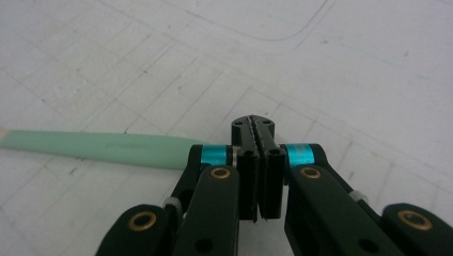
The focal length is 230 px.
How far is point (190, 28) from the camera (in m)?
0.15
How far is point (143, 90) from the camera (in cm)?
13.3
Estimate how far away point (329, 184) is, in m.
0.06
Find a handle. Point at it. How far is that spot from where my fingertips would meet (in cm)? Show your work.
Where the fingertips would meet: at (244, 141), depth ≈ 11.2 cm
Handle: at (96, 144), depth ≈ 11.8 cm
Ahead = object depth - fingertip depth = 11.8 - 11.2 = 0.6 cm
Right of the fingertips ≈ -7.5 cm
Down from the fingertips ≈ 0.2 cm
Straight-line distance = √(ahead² + right² + down²) = √(0.6² + (-7.5)² + 0.2²) = 7.5 cm
